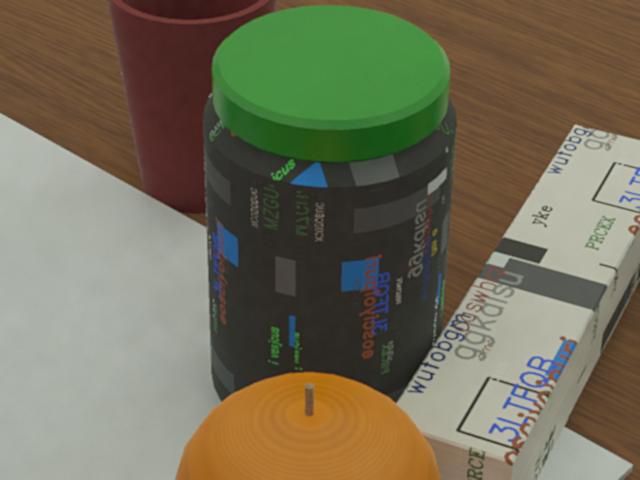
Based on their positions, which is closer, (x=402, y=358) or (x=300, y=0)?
(x=402, y=358)

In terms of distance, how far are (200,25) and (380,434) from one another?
206 millimetres

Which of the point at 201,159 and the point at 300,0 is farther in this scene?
the point at 300,0

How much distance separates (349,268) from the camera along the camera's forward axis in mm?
528

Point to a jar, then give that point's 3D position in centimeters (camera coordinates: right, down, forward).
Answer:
(327, 198), at (0.2, -1.2, 51.2)

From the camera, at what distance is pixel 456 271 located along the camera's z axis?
0.66 meters

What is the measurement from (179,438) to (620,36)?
33.7 centimetres

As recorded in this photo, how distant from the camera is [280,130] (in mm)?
505

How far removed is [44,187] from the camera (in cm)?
69.9

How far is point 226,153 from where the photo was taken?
20.54 inches

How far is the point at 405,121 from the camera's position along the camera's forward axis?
0.51 metres

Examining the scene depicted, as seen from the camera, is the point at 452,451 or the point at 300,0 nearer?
the point at 452,451

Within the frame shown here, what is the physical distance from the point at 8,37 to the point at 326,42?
304 mm

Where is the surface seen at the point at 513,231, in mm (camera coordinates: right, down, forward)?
(69, -3, 619)

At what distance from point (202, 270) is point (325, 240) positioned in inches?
5.66

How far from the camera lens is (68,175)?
70.7cm

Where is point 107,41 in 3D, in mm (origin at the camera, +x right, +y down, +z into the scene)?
(-98, -92, 800)

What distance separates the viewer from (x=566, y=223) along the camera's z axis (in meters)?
0.62
